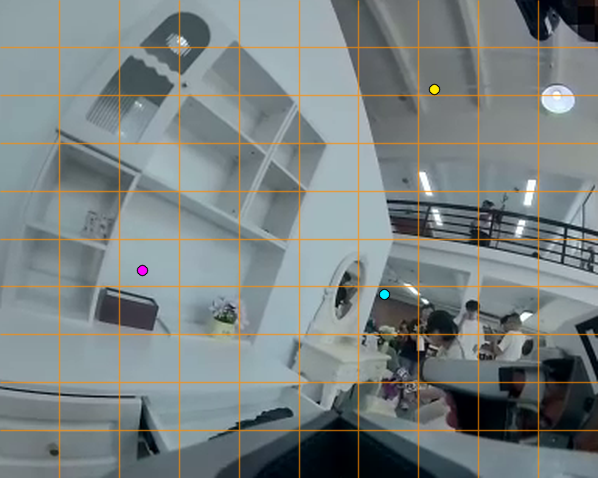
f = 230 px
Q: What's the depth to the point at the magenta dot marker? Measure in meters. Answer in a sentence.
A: The depth of the point at the magenta dot marker is 0.91 m.
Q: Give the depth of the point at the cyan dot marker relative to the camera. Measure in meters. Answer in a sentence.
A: The z-distance from the camera to the point at the cyan dot marker is 5.52 m.
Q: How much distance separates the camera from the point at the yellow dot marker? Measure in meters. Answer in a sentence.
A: The range from the camera to the point at the yellow dot marker is 4.51 m.
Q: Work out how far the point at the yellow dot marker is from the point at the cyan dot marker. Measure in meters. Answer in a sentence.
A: The point at the yellow dot marker and the point at the cyan dot marker are 5.01 m apart.
